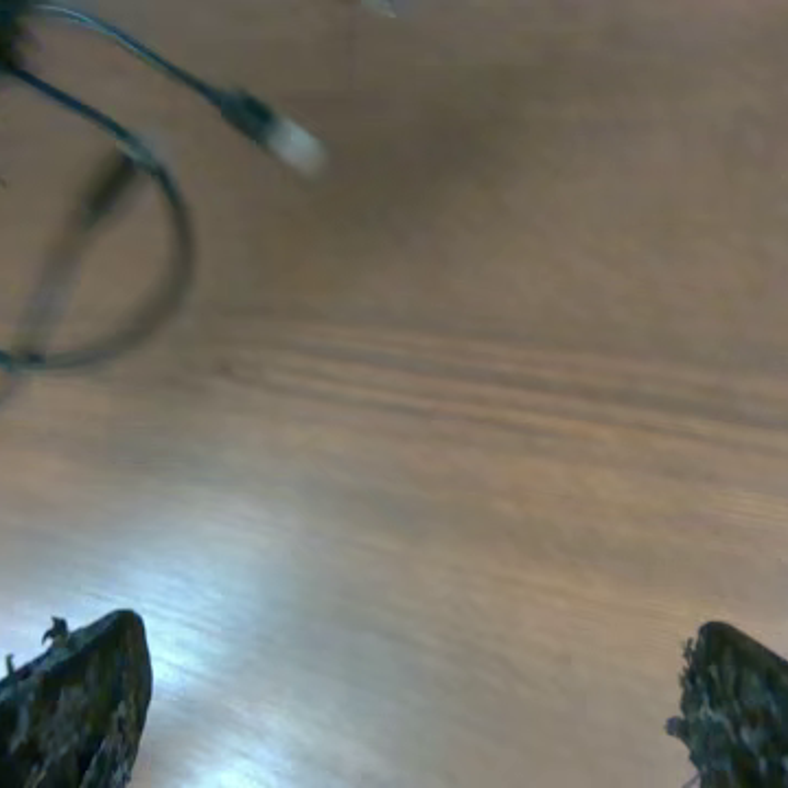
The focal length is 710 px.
Operator: Is the gap between the fingertips and the small plug near <296, 141> smaller than 80 centimetres?
Robot: yes
